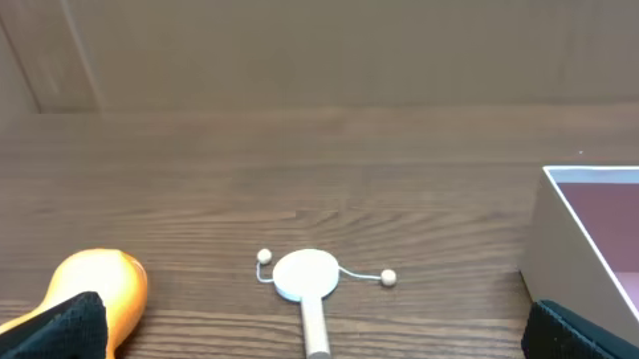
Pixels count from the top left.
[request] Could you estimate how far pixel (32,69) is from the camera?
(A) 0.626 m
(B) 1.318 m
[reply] A
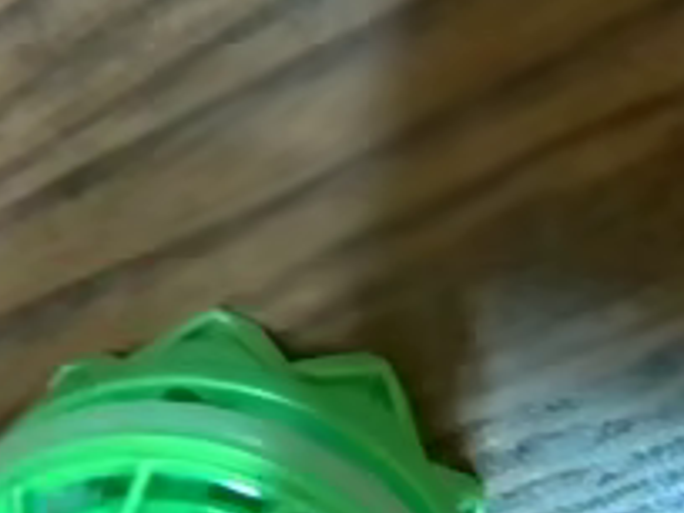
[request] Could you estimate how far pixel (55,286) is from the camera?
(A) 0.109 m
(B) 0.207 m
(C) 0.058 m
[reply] A
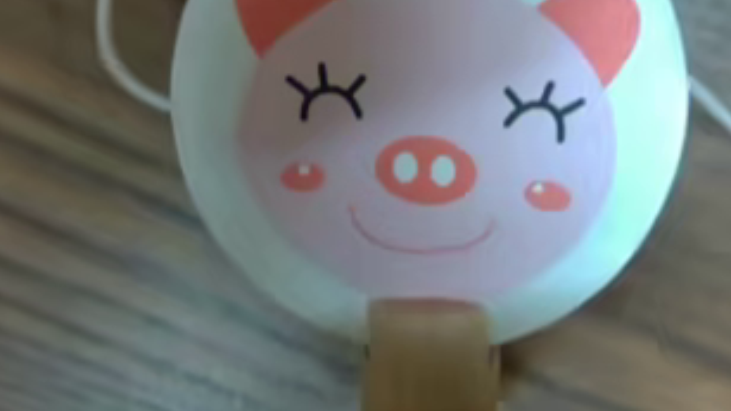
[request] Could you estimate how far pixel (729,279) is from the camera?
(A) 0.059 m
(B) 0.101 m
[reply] B
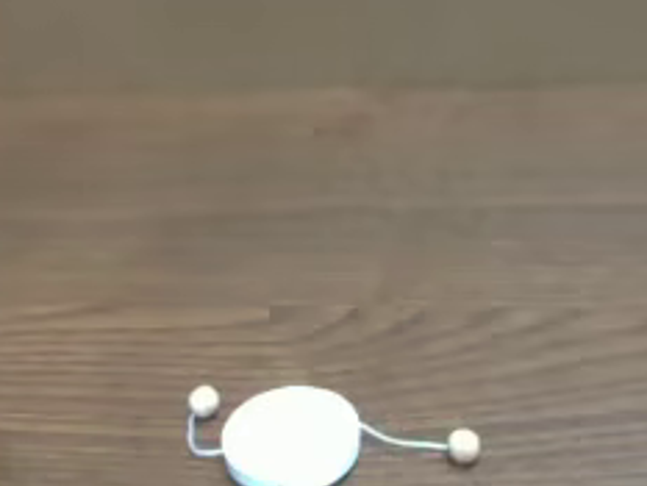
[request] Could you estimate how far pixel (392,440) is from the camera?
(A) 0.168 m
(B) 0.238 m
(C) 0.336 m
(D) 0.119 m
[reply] C
